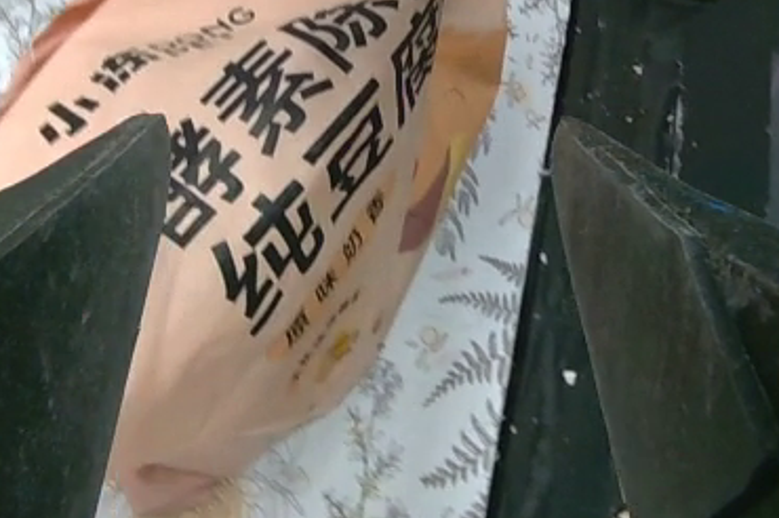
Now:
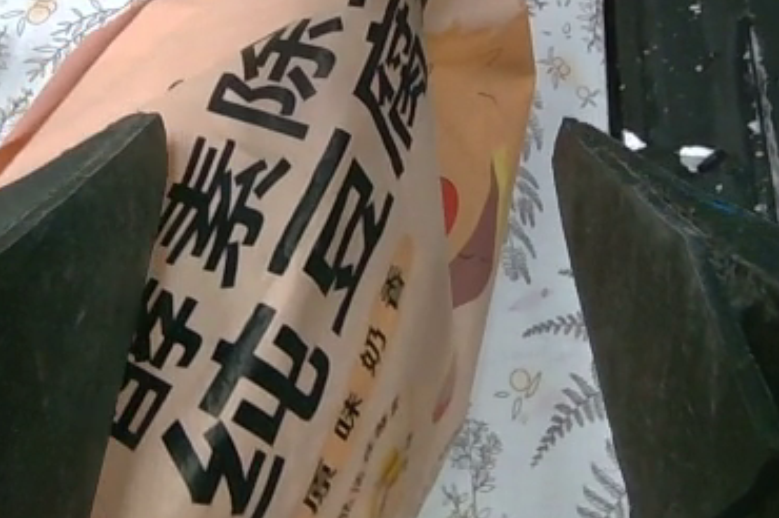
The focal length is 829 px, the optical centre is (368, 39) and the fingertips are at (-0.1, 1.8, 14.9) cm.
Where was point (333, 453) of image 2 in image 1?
[311, 308]
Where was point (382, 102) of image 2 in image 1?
[404, 69]
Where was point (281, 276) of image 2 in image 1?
[311, 165]
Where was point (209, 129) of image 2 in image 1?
[272, 37]
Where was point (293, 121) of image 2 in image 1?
[343, 57]
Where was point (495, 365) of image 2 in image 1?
[411, 318]
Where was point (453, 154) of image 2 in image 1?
[423, 128]
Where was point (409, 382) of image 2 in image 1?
[367, 285]
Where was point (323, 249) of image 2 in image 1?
[340, 156]
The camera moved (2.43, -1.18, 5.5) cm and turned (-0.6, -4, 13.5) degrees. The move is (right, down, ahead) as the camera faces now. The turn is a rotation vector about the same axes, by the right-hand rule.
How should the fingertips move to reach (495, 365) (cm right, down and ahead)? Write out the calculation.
In image 1: (411, 318)
Lens distortion: small
Without the rotation = (411, 318) rotated by (0.6, 4, -13.5) degrees = (532, 286)
Disparity in y = 286 - 365 = -79 px
Pixels from centre = 286 - 39 = 247 px
Depth = (focal length * move down - pixels from centre * move ahead) / disparity = (829 * (-1.18) - 247 * 5.5) / (-79) = (-978.22 - 1358.5) / (-79) = -2336.72 / (-79) = 29.6 cm
Right of the camera = (x - centre x) * depth / focal length = (495 - 368) * 29.6 / 829 = 4.5 cm
Down from the camera = (y - centre y) * depth / focal length = (365 - 39) * 29.6 / 829 = 11.6 cm
From the fingertips = (right, down, depth) - fingertips = (4.5, 11.6, 29.6) - (-0.1, 1.8, 14.9) = (4.6, 9.8, 14.7) cm
Between the fingers? no
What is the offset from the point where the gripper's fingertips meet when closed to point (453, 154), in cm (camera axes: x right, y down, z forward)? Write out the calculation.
In image 1: (423, 128)
Lens distortion: small
Without the rotation = (423, 128) rotated by (0.6, 4, -13.5) degrees = (499, 98)
Disparity in y = 98 - 154 = -56 px
Pixels from centre = 98 - 39 = 59 px
Depth = (focal length * move down - pixels from centre * move ahead) / disparity = (829 * (-1.18) - 59 * 5.5) / (-56) = (-978.22 - 324.5) / (-56) = -1302.72 / (-56) = 23.3 cm
Right of the camera = (x - centre x) * depth / focal length = (453 - 368) * 23.3 / 829 = 2.4 cm
Down from the camera = (y - centre y) * depth / focal length = (154 - 39) * 23.3 / 829 = 3.2 cm
From the fingertips = (right, down, depth) - fingertips = (2.4, 3.2, 23.3) - (-0.1, 1.8, 14.9) = (2.5, 1.4, 8.4) cm
Between the fingers? no
